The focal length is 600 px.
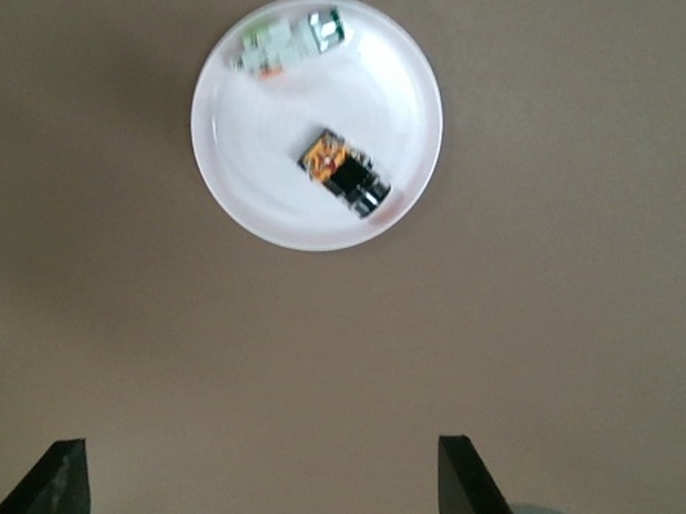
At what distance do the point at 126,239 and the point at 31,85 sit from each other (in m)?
0.14

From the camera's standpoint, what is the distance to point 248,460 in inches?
21.62

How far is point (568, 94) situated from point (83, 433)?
50.2cm

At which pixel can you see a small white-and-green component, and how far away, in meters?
(294, 42), 0.393 meters

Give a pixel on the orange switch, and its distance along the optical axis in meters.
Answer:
(345,171), 0.433 meters

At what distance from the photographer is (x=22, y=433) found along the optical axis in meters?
0.54

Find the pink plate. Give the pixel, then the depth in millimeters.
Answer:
(260,174), 457 millimeters

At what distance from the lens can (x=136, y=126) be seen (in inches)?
17.54

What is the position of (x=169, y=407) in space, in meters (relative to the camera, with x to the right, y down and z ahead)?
(-0.156, 0.134, 0.529)

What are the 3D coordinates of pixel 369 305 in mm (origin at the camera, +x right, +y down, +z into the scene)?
(21, 40, 498)

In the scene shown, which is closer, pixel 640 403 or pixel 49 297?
pixel 49 297

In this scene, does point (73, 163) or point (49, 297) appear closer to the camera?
point (73, 163)

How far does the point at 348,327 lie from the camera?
0.51m

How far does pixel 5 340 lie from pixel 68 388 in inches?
2.72

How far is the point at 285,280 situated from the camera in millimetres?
490

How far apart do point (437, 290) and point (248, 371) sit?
0.579 ft

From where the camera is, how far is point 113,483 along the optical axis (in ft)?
1.83

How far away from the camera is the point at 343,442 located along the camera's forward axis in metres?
0.54

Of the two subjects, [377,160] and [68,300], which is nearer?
[377,160]

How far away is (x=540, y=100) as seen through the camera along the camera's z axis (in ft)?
1.46
